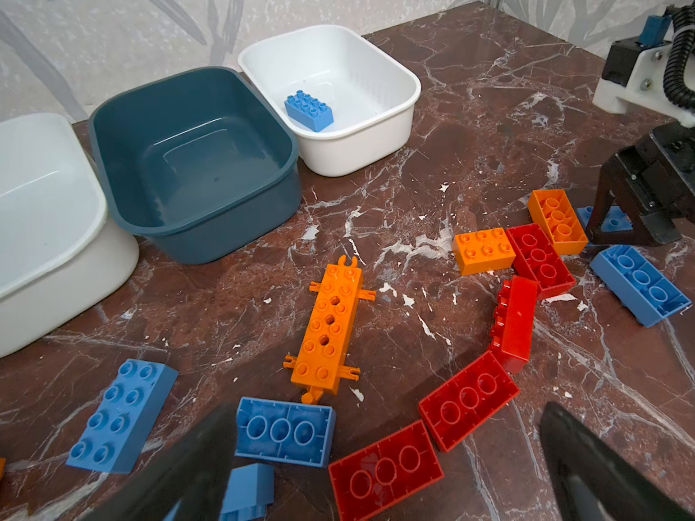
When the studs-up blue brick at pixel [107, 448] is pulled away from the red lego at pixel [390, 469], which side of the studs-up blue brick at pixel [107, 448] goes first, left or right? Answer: left
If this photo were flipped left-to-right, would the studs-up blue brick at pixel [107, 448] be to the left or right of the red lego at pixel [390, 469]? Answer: right
